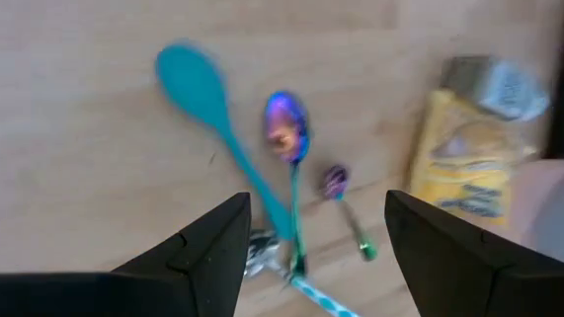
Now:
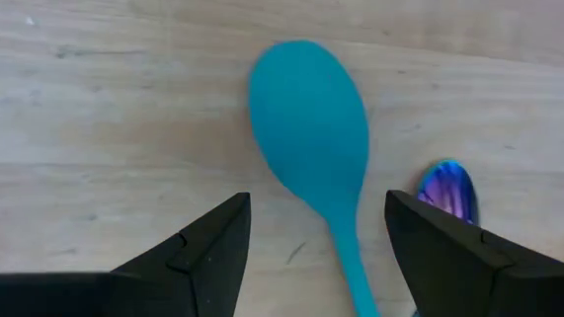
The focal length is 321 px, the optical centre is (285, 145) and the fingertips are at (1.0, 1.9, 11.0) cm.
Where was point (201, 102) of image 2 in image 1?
[129, 83]
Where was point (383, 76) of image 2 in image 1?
[229, 52]
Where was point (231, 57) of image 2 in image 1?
[140, 57]
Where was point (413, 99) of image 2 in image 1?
[248, 60]
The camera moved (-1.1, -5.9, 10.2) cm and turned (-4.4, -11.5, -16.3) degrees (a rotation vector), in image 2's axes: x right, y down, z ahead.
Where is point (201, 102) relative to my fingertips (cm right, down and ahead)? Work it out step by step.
Match in image 1: (129, 83)
Lens distortion: small
With the camera's turn undone = (129, 83) rotated by (4.4, 11.5, 16.3) degrees = (225, 31)
Shift in y = 31 - 102 = -71 px
Pixels from centre = 31 - 145 = -114 px
Depth = (focal length × move down - pixels from centre × move ahead) / shift = (321 × (-5.9) - (-114) × 10.2) / (-71) = (-1893.9 - (-1162.8)) / (-71) = -731.1 / (-71) = 10.3 cm
Right of the camera = (x - centre x) × depth / focal length = (201 - 285) × 10.3 / 321 = -2.7 cm
Down from the camera = (y - centre y) × depth / focal length = (102 - 145) × 10.3 / 321 = -1.4 cm
Offset = (right, down, depth) - fingertips = (-2.7, -1.4, 10.3) - (1.0, 1.9, 11.0) = (-3.7, -3.3, -0.7) cm
Between the fingers? no
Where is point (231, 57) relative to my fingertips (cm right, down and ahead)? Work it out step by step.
Match in image 1: (140, 57)
Lens distortion: small
With the camera's turn undone = (140, 57) rotated by (4.4, 11.5, 16.3) degrees = (241, 9)
Shift in y = 9 - 57 = -48 px
Pixels from centre = 9 - 145 = -136 px
Depth = (focal length × move down - pixels from centre × move ahead) / shift = (321 × (-5.9) - (-136) × 10.2) / (-48) = (-1893.9 - (-1387.2)) / (-48) = -506.7 / (-48) = 10.6 cm
Right of the camera = (x - centre x) × depth / focal length = (231 - 285) × 10.6 / 321 = -1.8 cm
Down from the camera = (y - centre y) × depth / focal length = (57 - 145) × 10.6 / 321 = -2.9 cm
Offset = (right, down, depth) - fingertips = (-1.8, -2.9, 10.6) - (1.0, 1.9, 11.0) = (-2.8, -4.8, -0.4) cm
Between the fingers? no
